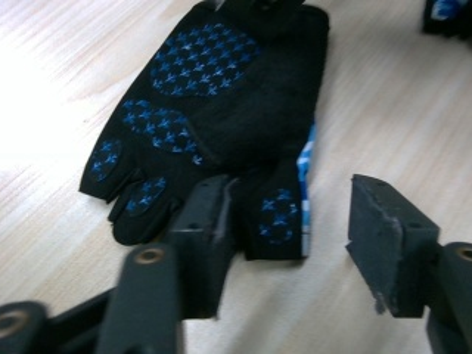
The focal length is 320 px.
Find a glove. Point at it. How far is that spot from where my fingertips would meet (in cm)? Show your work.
Where the fingertips would meet: pixel (292, 198), depth ≈ 11.4 cm
Glove: pixel (211, 117), depth ≈ 11.9 cm
Forward = object depth − fingertip depth = 11.9 − 11.4 = 0.5 cm
Right of the fingertips ≈ -3.0 cm
Down from the fingertips ≈ -3.0 cm
Total distance = √(forward² + right² + down²) = √(0.5² + (-3.0)² + (-3.0)²) = 4.3 cm
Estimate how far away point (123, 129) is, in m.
0.132
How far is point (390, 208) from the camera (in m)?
0.076
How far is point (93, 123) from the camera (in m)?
0.147
